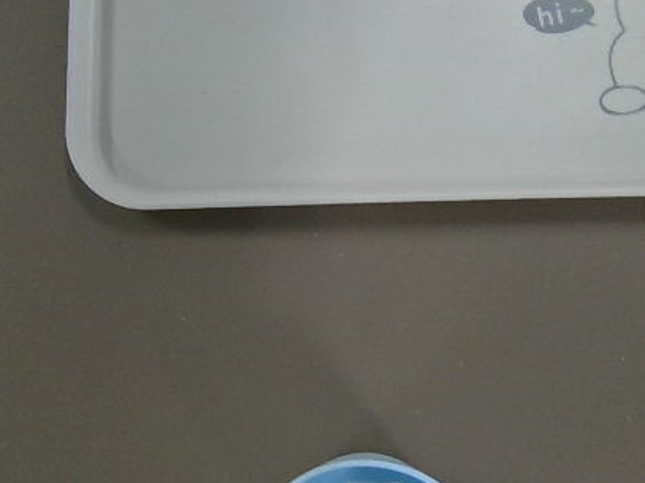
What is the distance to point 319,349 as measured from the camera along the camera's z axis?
29.3 cm

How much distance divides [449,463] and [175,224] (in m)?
0.146

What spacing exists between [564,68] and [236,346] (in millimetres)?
174

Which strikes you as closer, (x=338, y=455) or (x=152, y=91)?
(x=338, y=455)

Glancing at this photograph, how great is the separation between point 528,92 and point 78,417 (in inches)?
8.87

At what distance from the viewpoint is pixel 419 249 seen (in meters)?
0.295

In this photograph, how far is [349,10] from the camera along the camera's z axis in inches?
12.18

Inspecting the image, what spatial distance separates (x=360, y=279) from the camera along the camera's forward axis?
0.968ft

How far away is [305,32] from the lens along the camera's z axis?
30.9cm

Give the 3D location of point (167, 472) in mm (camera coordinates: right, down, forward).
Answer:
(-62, 92, 289)

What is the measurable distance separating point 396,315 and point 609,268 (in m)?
0.085

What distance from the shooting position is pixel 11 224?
1.006 ft

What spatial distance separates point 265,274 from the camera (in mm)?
298

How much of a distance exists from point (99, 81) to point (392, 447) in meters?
0.193

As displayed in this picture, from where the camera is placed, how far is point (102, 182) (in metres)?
0.299

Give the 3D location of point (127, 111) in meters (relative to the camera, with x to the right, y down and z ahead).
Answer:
(-0.082, -0.055, 0.309)

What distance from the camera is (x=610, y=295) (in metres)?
0.289

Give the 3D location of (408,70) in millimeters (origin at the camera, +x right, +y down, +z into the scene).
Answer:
(35, -71, 304)
